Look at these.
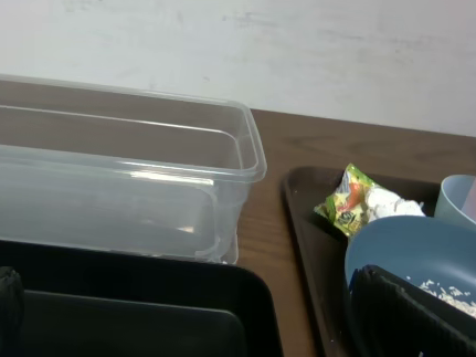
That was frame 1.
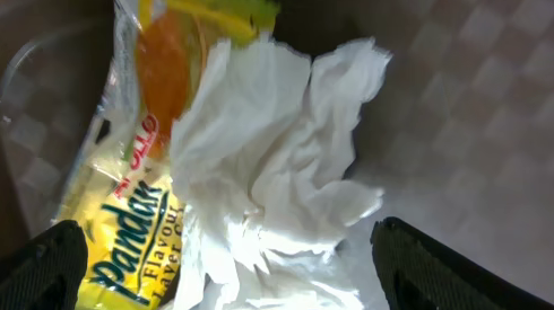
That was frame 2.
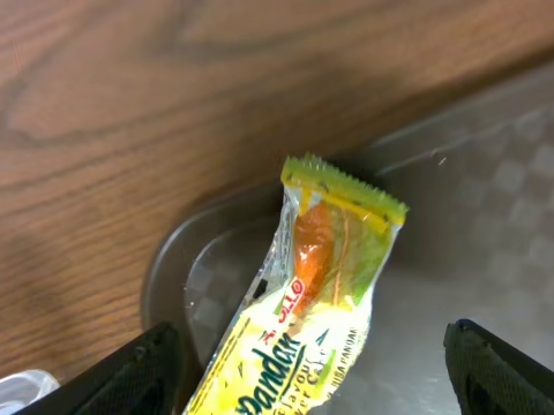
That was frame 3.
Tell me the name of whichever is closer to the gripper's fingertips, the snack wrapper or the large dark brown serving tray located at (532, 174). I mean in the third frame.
the snack wrapper
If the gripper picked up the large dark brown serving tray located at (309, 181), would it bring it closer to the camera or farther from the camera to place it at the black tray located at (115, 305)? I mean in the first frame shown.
closer
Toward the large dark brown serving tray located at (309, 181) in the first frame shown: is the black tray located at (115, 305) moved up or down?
up
